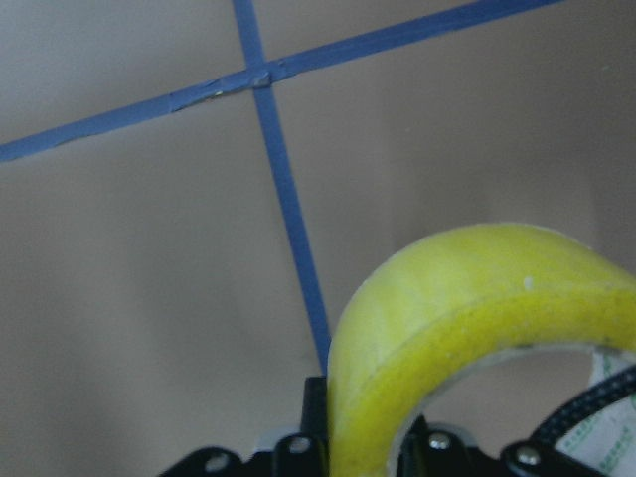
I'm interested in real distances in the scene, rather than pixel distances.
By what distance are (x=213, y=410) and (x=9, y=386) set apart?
13.7 centimetres

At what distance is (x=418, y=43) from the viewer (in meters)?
0.215

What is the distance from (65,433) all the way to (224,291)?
0.478 feet

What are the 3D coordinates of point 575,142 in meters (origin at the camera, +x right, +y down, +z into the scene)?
(0.117, -0.044, 0.210)

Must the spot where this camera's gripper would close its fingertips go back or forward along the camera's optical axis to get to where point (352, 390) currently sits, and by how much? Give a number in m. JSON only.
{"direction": "back", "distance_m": 0.040}

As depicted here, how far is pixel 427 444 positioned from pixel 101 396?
230 millimetres

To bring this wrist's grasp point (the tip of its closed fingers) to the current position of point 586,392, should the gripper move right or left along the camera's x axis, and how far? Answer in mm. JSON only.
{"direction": "right", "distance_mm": 67}

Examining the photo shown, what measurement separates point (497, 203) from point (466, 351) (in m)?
0.128

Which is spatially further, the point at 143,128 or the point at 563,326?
the point at 143,128

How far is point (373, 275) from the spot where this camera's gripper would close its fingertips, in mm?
46

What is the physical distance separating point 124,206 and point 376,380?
0.630ft

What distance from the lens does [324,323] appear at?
24.5 cm

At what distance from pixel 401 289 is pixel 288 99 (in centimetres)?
13.3

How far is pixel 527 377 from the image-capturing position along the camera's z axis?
0.755 ft

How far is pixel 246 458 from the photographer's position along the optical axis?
26.5 cm

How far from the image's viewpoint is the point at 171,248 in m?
0.253

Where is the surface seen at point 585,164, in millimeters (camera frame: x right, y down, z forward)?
(122, -35, 210)

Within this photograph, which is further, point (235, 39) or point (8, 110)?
point (8, 110)

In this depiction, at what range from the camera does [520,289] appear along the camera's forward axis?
110 mm

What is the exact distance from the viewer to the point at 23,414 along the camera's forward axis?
0.953ft

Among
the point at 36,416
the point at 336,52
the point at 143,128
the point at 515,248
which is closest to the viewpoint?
the point at 515,248

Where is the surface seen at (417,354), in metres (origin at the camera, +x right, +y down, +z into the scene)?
(0.024, 0.028, 0.112)

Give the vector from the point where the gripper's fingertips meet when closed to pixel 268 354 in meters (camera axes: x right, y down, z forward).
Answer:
(-0.040, 0.005, 0.093)

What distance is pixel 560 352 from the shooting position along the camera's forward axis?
23.1cm

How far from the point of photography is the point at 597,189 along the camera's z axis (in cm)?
21.1

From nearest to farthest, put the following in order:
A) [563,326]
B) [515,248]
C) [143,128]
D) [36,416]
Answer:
[563,326] → [515,248] → [143,128] → [36,416]

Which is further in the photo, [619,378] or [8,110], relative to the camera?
[8,110]
